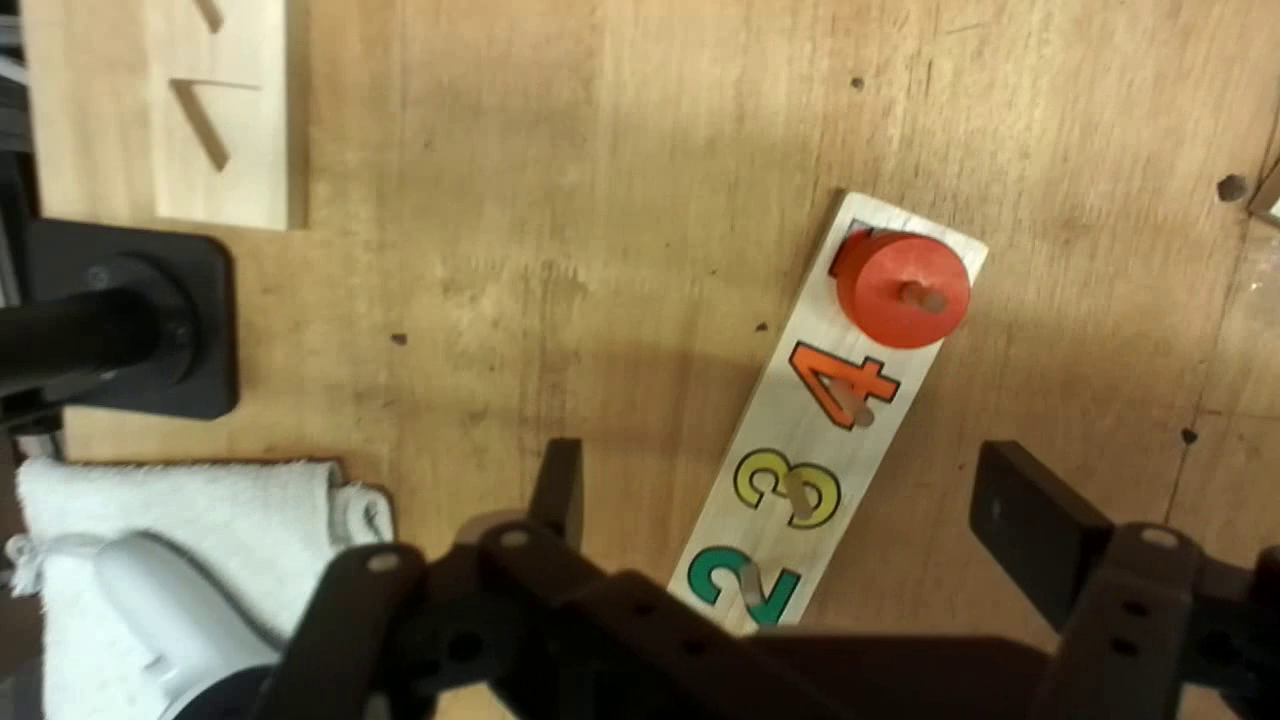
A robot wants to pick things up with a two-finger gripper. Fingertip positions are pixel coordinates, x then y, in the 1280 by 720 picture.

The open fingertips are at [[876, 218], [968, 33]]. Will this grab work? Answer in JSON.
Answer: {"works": false, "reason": "finger_hits_object"}

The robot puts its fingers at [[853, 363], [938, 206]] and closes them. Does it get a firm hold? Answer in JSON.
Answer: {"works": true}

